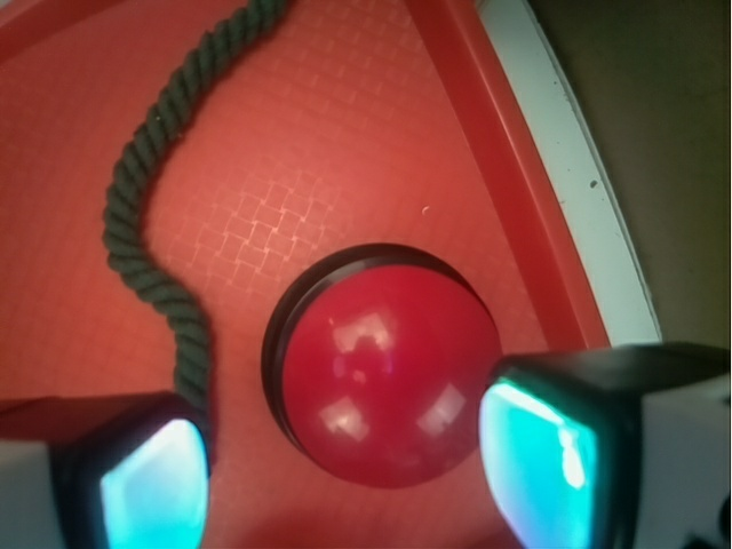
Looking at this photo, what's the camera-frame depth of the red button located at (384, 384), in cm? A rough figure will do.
11
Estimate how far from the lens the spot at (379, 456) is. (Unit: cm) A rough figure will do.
11
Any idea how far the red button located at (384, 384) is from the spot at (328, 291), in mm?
33
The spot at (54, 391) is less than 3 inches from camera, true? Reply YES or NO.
NO.
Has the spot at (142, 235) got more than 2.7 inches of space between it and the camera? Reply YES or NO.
YES.
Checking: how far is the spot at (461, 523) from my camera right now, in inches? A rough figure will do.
6
